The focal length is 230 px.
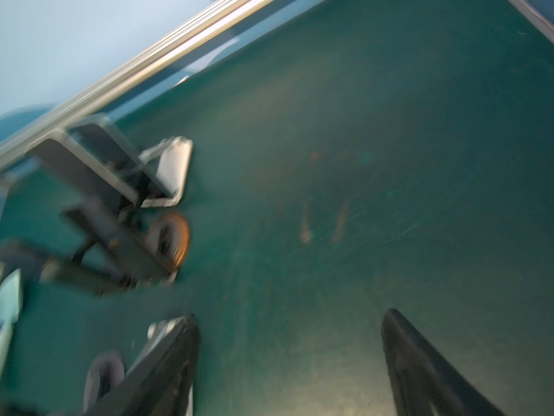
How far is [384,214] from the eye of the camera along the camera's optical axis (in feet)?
0.901

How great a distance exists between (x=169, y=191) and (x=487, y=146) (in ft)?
1.412

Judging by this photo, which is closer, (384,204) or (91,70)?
(384,204)

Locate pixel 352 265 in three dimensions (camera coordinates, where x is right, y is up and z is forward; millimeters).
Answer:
(89, -62, 275)

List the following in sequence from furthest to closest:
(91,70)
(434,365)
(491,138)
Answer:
1. (91,70)
2. (491,138)
3. (434,365)

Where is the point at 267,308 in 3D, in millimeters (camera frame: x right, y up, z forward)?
(-11, -117, 302)

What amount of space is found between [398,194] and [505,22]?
0.253 metres

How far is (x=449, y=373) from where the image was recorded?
0.065m

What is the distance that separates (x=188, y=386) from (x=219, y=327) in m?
0.249

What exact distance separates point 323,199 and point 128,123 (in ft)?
1.630

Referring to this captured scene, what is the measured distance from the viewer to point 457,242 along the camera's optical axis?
0.240m

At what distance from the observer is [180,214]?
0.403 meters

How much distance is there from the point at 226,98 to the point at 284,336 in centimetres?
38.0

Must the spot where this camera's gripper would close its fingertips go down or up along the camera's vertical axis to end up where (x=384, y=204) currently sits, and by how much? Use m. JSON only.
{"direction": "up", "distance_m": 0.050}

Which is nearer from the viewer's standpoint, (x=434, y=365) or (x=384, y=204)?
(x=434, y=365)

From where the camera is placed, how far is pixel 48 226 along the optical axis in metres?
0.550

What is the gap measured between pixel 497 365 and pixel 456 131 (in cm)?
22.3

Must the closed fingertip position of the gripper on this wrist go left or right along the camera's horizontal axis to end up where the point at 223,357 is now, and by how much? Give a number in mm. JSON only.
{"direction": "left", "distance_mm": 69}

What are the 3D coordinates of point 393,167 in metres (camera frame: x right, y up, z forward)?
(0.146, 0.048, 0.284)

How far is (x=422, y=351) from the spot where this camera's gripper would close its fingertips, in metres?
0.049

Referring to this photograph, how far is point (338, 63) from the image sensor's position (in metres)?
0.353

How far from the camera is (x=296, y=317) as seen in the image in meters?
0.286

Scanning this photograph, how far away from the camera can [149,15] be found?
405mm

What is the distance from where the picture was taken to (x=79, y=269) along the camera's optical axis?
0.337 metres

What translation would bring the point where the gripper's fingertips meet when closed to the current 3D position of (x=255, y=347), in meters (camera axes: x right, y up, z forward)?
(-0.028, -0.113, 0.199)

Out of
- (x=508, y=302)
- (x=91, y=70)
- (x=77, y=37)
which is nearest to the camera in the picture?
(x=508, y=302)

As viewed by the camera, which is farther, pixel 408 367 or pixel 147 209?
pixel 147 209
